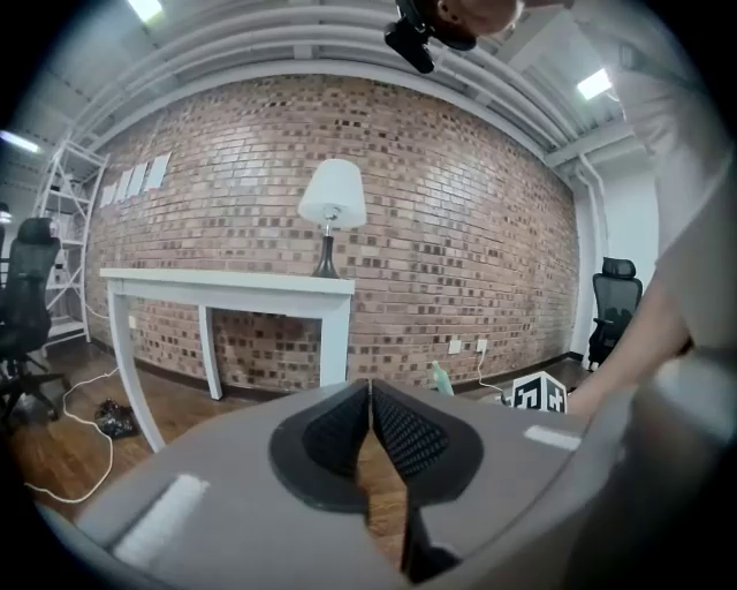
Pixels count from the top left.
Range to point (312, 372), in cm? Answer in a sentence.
Point (312, 372) appears at a camera distance of 91.2 centimetres.
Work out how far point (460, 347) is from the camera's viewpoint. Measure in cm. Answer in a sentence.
The camera is separated from point (460, 347) by 107.5 centimetres.
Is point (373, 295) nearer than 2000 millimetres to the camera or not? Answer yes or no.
yes
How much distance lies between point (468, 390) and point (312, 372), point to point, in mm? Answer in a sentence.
The real-world distance between point (468, 390) and point (312, 372) is approximately 1130 millimetres.
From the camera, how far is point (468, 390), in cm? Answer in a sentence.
The distance between the lens and point (468, 390) is 111.6 centimetres.
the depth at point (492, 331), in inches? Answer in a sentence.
From the viewpoint of this photo, point (492, 331) is 44.2 inches away.
